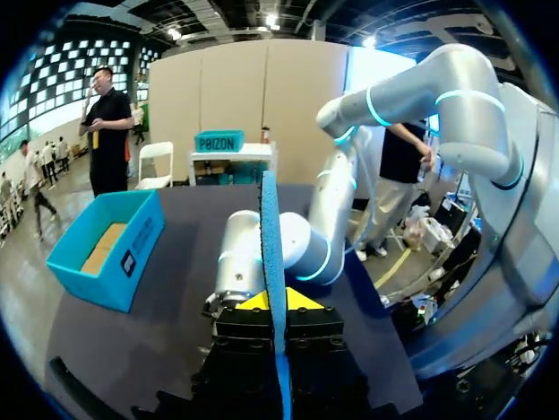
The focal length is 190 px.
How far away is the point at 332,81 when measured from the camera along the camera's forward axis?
1.536 m

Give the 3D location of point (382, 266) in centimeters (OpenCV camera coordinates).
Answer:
(94.0, 51.5, 149.8)

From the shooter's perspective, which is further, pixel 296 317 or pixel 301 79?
pixel 301 79

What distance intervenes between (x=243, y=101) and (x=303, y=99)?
62.5 cm

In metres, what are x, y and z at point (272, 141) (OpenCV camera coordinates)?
(-0.070, -0.708, 1.867)

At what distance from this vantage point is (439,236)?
1.534 meters

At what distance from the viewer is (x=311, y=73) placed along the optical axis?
1.516 m

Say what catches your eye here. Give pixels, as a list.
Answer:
- insole (268, 229)

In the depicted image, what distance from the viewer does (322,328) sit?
72 mm

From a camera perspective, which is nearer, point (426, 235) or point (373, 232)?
point (373, 232)

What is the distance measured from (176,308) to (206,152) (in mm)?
1441

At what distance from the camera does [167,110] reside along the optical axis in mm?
1754

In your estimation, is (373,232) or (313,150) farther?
(313,150)

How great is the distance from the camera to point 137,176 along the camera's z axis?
9.129ft

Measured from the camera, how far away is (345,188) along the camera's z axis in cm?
40.2

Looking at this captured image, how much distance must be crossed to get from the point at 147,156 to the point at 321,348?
2244mm

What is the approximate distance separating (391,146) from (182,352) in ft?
5.008

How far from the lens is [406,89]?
22.8 cm
